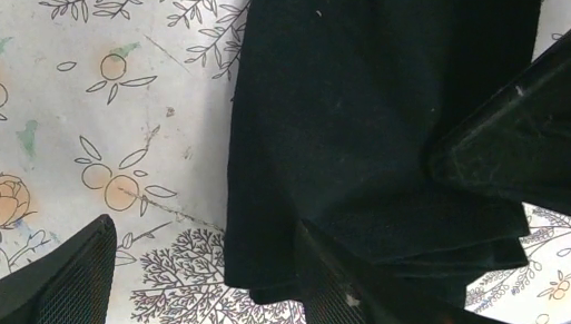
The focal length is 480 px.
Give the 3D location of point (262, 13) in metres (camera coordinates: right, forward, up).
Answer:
(-0.008, 0.150, 0.046)

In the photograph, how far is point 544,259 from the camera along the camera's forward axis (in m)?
0.211

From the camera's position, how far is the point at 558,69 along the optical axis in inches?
5.10

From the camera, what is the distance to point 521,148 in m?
0.148

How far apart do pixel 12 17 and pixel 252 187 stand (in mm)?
92

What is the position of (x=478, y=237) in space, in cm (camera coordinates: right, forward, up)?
(6.6, 17.8, -2.7)

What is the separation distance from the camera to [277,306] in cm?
18.2

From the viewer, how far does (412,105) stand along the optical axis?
17.0cm

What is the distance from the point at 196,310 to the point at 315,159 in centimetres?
7.1

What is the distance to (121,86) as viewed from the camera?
14.9 cm

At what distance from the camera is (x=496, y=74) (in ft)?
0.583

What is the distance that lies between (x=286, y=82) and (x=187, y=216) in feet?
0.186

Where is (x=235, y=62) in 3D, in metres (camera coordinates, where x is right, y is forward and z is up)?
(-0.017, 0.158, 0.033)

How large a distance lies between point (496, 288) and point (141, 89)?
0.162 meters

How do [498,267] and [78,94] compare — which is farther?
[498,267]

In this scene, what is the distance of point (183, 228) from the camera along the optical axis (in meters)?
0.165

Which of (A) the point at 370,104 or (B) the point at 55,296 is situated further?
(A) the point at 370,104

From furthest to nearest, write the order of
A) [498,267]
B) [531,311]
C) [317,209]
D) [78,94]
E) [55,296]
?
1. [531,311]
2. [498,267]
3. [317,209]
4. [78,94]
5. [55,296]

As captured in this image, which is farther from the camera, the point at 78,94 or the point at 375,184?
the point at 375,184

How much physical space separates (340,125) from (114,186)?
7.8 cm

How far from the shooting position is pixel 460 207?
0.179 meters

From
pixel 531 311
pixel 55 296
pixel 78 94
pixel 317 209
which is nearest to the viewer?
pixel 55 296

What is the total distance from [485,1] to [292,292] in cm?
12.0
